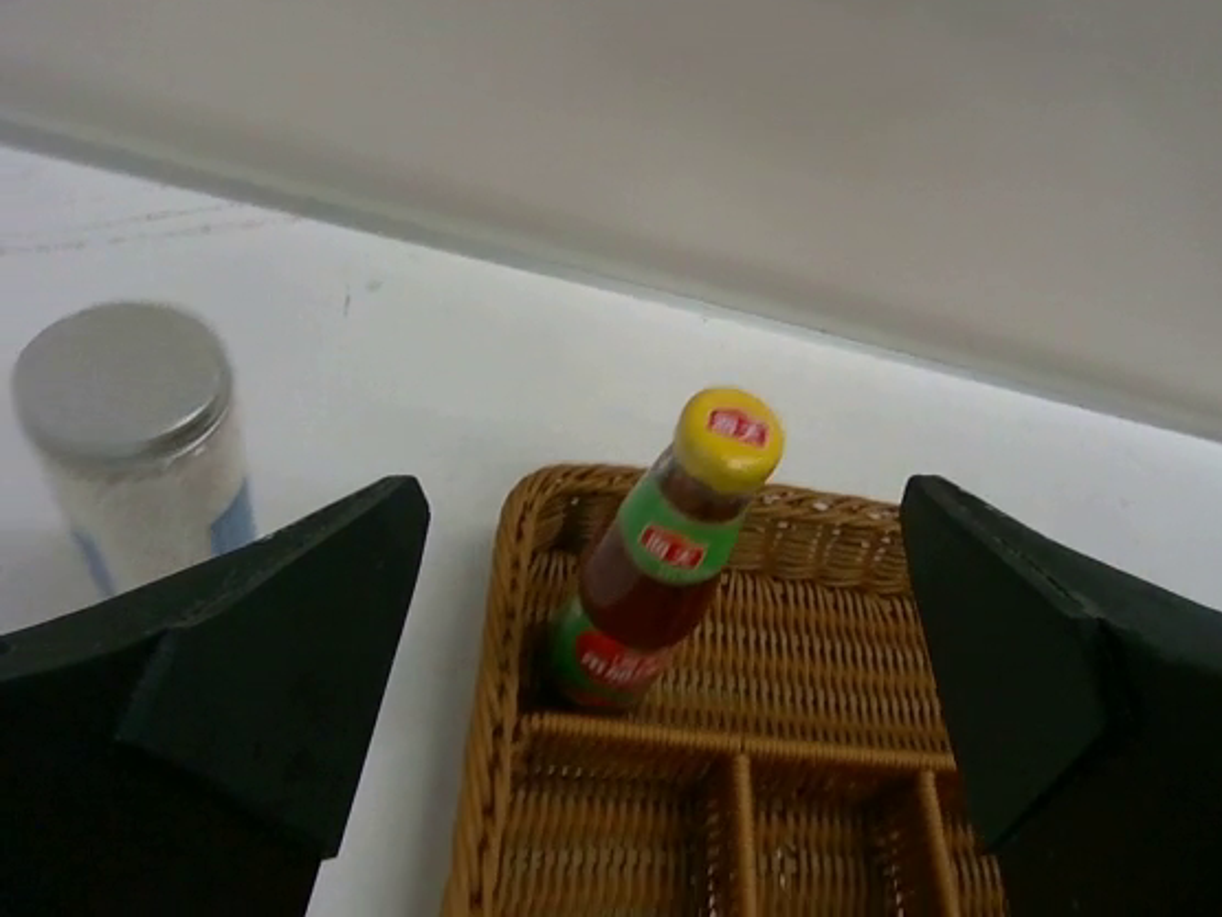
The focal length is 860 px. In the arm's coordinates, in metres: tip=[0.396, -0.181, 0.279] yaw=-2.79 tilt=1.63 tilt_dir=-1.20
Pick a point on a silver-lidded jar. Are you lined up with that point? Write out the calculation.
Silver-lidded jar: at (128, 438)
Going straight down, the gripper lands at: (481, 839)
Gap right in the picture ≈ -0.130 m
Gap up in the picture ≈ 0.074 m
Picture right, in the arm's axes = (cos(yaw), sin(yaw)) = (cos(-2.79), sin(-2.79)) = (-0.939, -0.344)
Picture up, in the arm's axes = (-sin(yaw), cos(yaw)) = (0.344, -0.939)
Move = gap right × picture right + gap up × picture up = -0.130 × (-0.939, -0.344) + 0.074 × (0.344, -0.939) = (0.148, -0.025) m
New position = tip + move = (0.396, -0.181) + (0.148, -0.025) = (0.544, -0.206) m
Length of the move = √(0.148² + (-0.025)²) = 0.150 m
Lined up (within 0.02 m)? 0.150 ≥ 0.02, so no
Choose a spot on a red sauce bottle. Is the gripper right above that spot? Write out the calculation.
Red sauce bottle: at (656, 561)
Going straight down, the gripper lands at: (481, 839)
Gap right in the picture ≈ 0.034 m
Gap up in the picture ≈ 0.067 m
Picture right, in the arm's axes = (cos(yaw), sin(yaw)) = (cos(-2.79), sin(-2.79)) = (-0.939, -0.344)
Picture up, in the arm's axes = (-sin(yaw), cos(yaw)) = (0.344, -0.939)
Move = gap right × picture right + gap up × picture up = 0.034 × (-0.939, -0.344) + 0.067 × (0.344, -0.939) = (-0.009, -0.075) m
New position = tip + move = (0.396, -0.181) + (-0.009, -0.075) = (0.387, -0.256) m
Length of the move = √((-0.009)² + (-0.075)²) = 0.076 m
Lined up (within 0.02 m)? 0.076 ≥ 0.02, so no
